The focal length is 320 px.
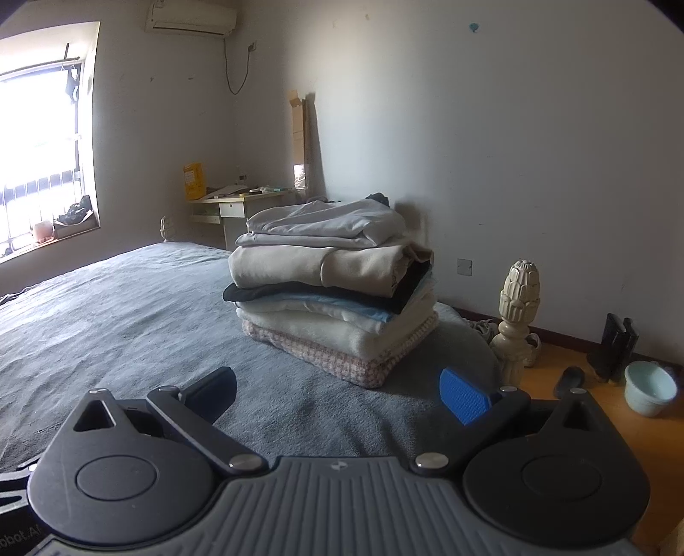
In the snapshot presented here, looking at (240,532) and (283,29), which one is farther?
(283,29)

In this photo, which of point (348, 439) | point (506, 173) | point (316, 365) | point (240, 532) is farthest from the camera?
point (506, 173)

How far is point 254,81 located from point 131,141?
102.7 cm

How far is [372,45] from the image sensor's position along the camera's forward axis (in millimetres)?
1384

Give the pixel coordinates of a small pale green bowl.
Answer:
[650,387]

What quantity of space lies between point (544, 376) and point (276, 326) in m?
1.233

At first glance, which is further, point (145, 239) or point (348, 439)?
point (145, 239)

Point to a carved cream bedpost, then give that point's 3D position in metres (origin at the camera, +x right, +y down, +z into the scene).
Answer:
(515,317), at (0.334, 0.043, 0.540)

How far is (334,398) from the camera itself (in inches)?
16.20

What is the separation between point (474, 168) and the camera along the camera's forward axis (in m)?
1.345

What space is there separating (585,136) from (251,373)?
1536 mm

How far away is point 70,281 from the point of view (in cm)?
101.5

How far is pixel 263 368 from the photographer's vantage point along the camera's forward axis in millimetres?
478

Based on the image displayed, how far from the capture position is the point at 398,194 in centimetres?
164.4

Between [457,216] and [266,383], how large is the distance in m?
1.357

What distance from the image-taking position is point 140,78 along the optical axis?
1.606m

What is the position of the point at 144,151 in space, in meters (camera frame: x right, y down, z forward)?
(-1.428, -1.042, 1.835)

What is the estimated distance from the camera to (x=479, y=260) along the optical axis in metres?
1.493

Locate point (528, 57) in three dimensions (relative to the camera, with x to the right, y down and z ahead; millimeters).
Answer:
(862, -1083, 957)
